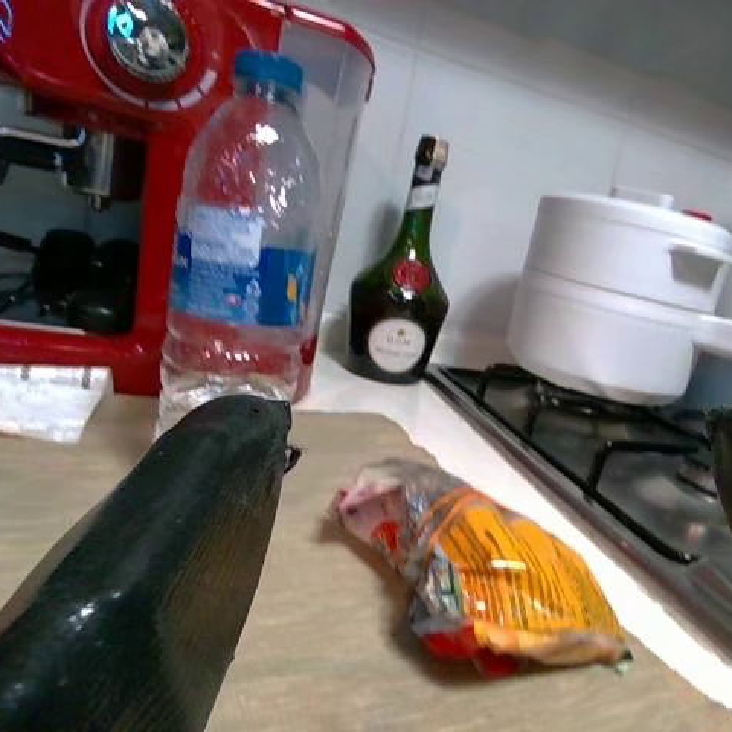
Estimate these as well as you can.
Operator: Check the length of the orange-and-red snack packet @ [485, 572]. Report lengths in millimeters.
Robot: I'd put the orange-and-red snack packet @ [485, 572] at 144 mm.
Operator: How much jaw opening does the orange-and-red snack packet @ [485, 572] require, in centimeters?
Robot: Somewhere near 6.3 cm.
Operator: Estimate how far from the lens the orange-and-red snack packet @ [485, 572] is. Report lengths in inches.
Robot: Looks like 9.1 in.
